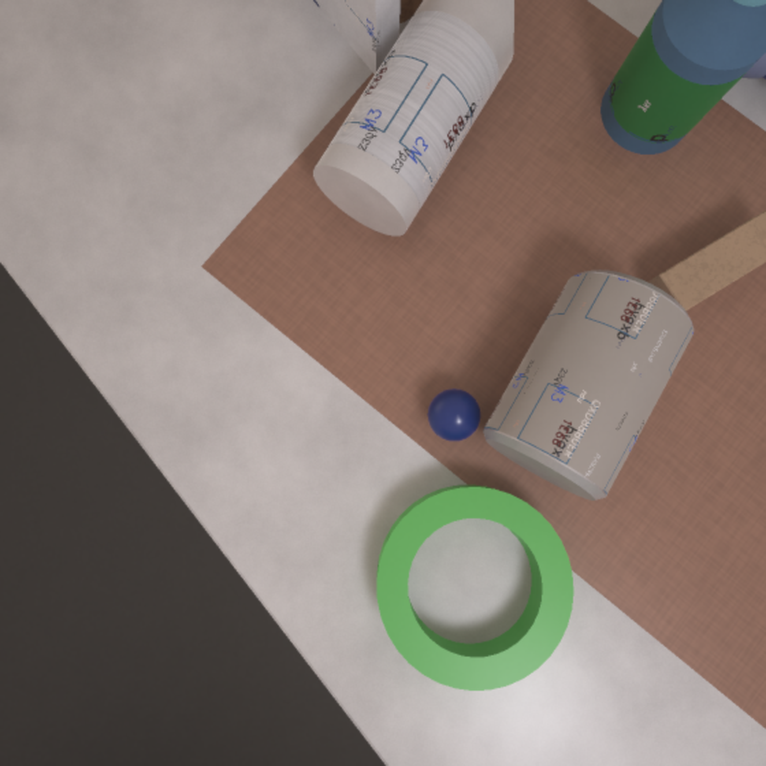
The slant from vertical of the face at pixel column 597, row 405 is 88 deg.
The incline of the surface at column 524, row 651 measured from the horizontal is 0 deg.
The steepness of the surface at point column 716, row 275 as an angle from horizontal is 0 deg.
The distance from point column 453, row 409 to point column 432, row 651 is 14 cm.
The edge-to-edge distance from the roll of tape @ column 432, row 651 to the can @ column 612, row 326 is 2 cm.
